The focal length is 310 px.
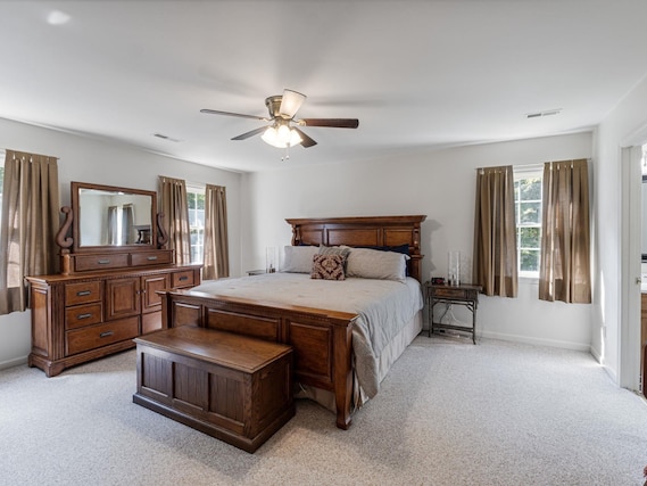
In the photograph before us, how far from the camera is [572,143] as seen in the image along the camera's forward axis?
3479 millimetres

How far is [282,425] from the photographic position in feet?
7.33

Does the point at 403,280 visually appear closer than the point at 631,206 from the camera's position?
No

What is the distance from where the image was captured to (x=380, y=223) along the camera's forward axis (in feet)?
14.6

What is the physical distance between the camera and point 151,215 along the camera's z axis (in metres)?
4.36

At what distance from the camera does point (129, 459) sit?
1954 millimetres

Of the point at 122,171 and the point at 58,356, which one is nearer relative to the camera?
the point at 58,356

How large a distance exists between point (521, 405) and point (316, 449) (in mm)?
1674

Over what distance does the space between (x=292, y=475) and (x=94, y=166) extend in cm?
407

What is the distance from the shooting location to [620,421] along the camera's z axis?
2160 millimetres

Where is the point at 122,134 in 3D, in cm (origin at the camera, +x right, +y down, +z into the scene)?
(-233, -126, 372)

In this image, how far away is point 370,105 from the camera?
2771 millimetres

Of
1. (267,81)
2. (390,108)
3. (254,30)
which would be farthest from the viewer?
(390,108)

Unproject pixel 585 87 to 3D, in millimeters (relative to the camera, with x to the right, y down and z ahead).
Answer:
(2090, -1242, 2386)

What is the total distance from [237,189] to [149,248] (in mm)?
2121

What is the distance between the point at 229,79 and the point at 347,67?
2.87 ft

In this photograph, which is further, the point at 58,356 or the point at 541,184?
the point at 541,184

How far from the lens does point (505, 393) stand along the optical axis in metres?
2.61

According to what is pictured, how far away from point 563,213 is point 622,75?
1604mm

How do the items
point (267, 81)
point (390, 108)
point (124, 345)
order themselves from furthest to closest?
point (124, 345)
point (390, 108)
point (267, 81)

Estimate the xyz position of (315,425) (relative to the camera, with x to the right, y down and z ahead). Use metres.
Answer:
(-0.05, 1.32, 2.25)

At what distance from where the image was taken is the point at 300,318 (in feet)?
7.86

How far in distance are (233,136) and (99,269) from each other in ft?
7.13
